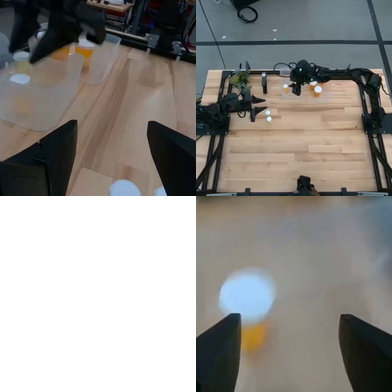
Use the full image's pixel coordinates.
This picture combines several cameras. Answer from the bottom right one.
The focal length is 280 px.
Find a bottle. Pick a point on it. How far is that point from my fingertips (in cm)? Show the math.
Where the fingertips would meet: at (295, 324), depth ≈ 10.9 cm
Bottle: at (245, 304), depth ≈ 12.9 cm
Forward = object depth − fingertip depth = 12.9 − 10.9 = 2.0 cm
Right of the fingertips ≈ -2.1 cm
Down from the fingertips ≈ -0.6 cm
Distance = √(forward² + right² + down²) = √(2.0² + (-2.1)² + (-0.6)²) = 3.0 cm
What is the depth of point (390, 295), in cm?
20.7
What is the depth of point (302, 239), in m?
0.226
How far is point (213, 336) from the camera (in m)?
0.083
